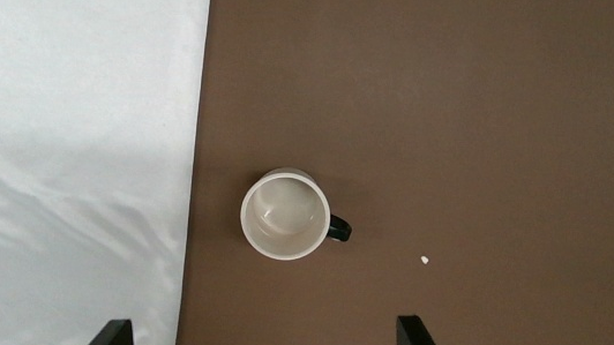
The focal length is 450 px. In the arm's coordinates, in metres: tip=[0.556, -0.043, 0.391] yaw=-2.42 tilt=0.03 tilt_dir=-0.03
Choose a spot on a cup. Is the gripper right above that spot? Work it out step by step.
Cup: pixel (286, 216)
Going straight down, the gripper lands at: (291, 180)
Gap right in the picture ≈ -0.006 m
Gap up in the picture ≈ -0.045 m
Picture right, in the arm's axes = (cos(yaw), sin(yaw)) = (cos(-2.42), sin(-2.42)) = (-0.751, -0.661)
Picture up, in the arm's axes = (-sin(yaw), cos(yaw)) = (0.661, -0.751)
Move = gap right × picture right + gap up × picture up = -0.006 × (-0.751, -0.661) + (-0.045) × (0.661, -0.751) = (-0.025, 0.038) m
Target = tip + move = (0.556, -0.043) + (-0.025, 0.038) = (0.531, -0.005) m
Length of the move = √((-0.025)² + 0.038²) = 0.045 m
Lined up (within 0.02 m)? 0.045 ≥ 0.02, so no
